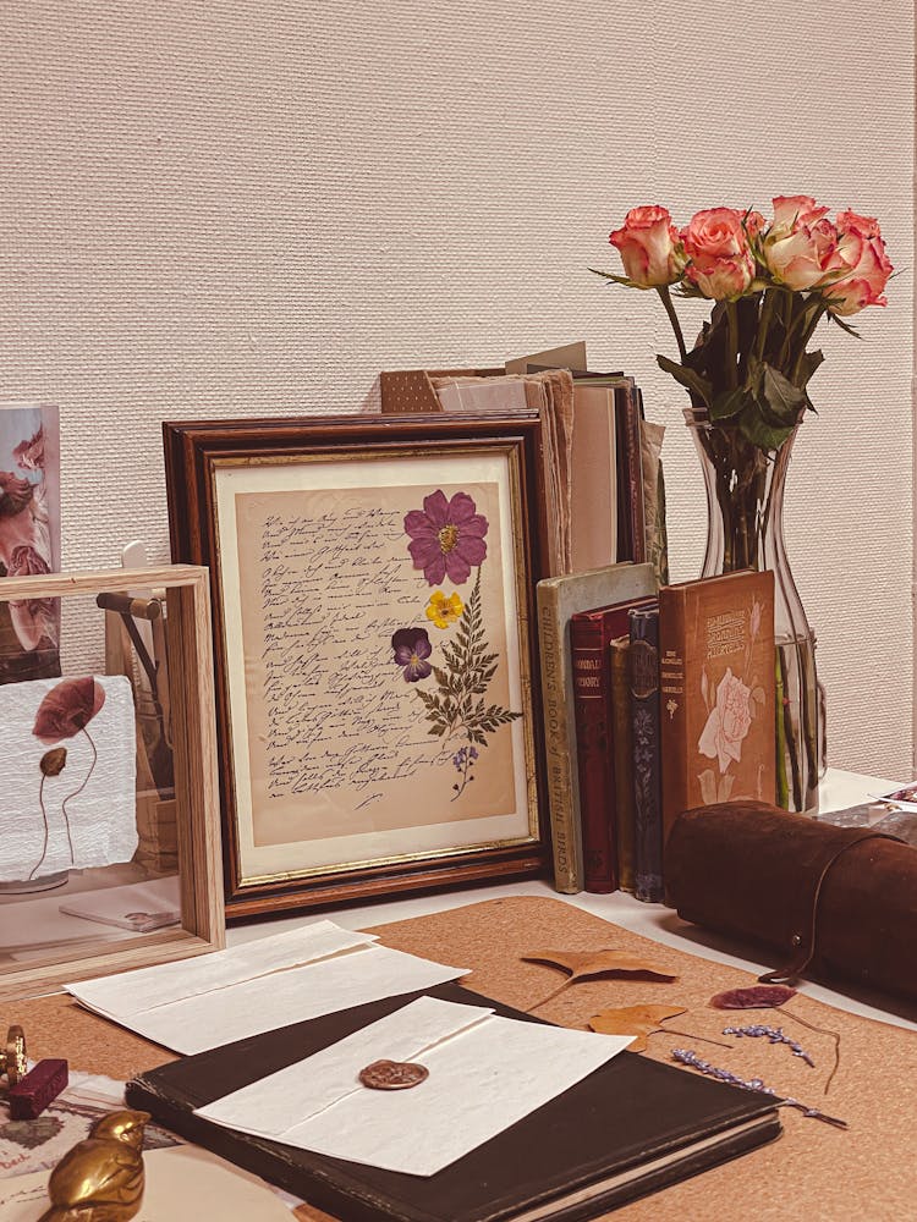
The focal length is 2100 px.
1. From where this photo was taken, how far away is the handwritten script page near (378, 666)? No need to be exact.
1.27 meters
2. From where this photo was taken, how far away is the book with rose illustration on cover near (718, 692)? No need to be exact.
1.27 meters
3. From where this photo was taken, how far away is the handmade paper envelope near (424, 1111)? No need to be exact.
0.96 meters
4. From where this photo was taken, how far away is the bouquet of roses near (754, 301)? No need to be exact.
1.32 meters
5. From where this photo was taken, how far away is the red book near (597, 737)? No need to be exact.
1.27 meters
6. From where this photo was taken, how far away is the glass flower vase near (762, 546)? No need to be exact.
1.35 meters
